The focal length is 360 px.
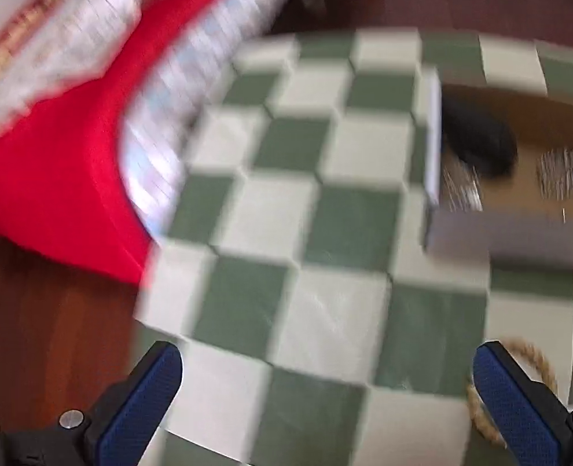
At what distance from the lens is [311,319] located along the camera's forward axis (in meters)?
0.25

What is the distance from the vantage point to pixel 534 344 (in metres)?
0.20

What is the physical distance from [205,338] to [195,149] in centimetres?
19.6

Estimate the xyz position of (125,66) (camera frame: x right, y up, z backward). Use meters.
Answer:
(-0.214, 0.214, -0.392)

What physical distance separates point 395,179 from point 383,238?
0.06m

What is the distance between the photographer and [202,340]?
0.867 feet

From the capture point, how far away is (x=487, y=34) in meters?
0.93

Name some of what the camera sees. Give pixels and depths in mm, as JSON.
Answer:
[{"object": "cardboard box", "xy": [543, 235], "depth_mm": 183}, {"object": "checkered table", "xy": [340, 218], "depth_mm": 278}, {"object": "red-quilted bed", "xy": [66, 83], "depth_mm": 412}]

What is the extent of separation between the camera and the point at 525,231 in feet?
0.61

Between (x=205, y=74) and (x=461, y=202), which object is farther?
(x=205, y=74)

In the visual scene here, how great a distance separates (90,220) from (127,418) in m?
0.43

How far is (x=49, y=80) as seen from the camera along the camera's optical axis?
17.48 inches

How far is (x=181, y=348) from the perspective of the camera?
10.46 inches

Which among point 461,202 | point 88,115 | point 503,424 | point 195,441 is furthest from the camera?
point 88,115

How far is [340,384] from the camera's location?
0.22 metres

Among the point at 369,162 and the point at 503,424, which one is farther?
the point at 369,162

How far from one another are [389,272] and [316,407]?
11.0 cm

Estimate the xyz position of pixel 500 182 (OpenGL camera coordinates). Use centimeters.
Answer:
(17.5, 4.3, -25.2)
